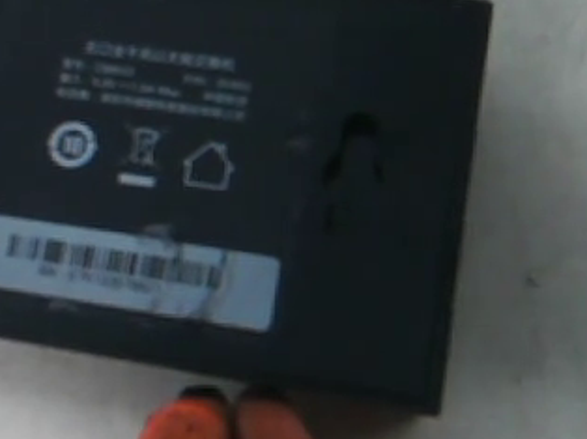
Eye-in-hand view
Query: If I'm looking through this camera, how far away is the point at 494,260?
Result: The point at 494,260 appears at a camera distance of 5.2 inches.
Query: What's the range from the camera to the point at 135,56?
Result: The z-distance from the camera to the point at 135,56 is 4.6 inches.
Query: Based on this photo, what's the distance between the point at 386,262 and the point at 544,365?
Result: Measured point to point, the point at 386,262 and the point at 544,365 are 1.3 inches apart.
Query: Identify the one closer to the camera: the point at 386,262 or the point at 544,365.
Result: The nearer to the camera, of the point at 386,262 and the point at 544,365, is the point at 386,262.
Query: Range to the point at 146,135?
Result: The depth at the point at 146,135 is 4.5 inches.
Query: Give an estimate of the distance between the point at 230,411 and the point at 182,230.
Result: Measured point to point, the point at 230,411 and the point at 182,230 are 0.9 inches apart.
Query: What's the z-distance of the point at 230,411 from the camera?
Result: The camera sees the point at 230,411 at a depth of 4.3 inches.
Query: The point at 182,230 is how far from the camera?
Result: In this image, the depth of the point at 182,230 is roughly 4.4 inches.
